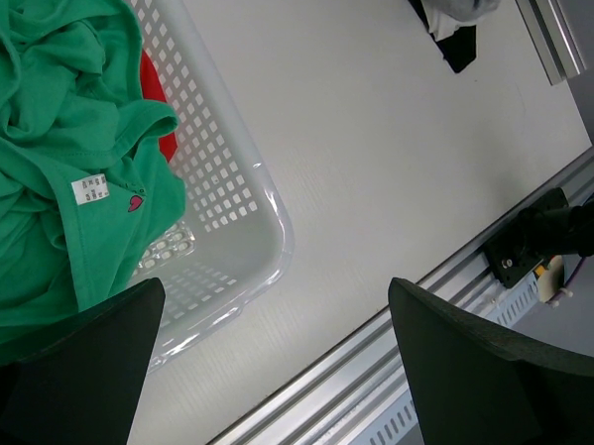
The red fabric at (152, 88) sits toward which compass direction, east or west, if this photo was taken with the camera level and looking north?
west
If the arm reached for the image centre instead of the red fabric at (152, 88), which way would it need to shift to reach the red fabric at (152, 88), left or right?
left
